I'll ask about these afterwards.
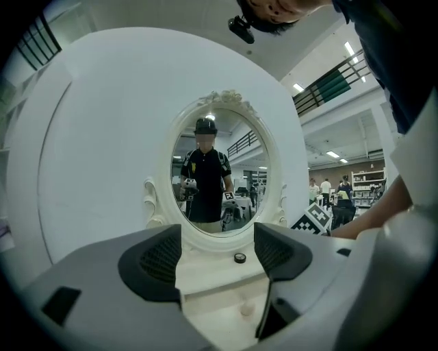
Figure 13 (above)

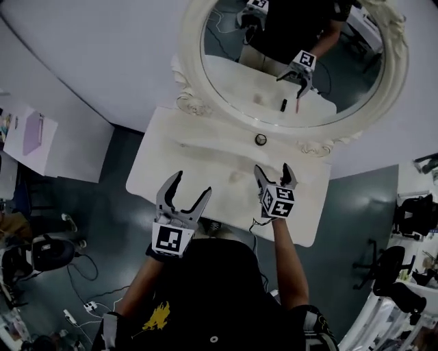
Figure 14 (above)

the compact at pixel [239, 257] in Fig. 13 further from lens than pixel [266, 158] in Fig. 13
no
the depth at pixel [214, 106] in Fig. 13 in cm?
41.1 cm
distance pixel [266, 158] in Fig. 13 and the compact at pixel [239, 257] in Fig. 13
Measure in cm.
48.4 cm
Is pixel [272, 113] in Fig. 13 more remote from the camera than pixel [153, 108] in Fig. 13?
yes
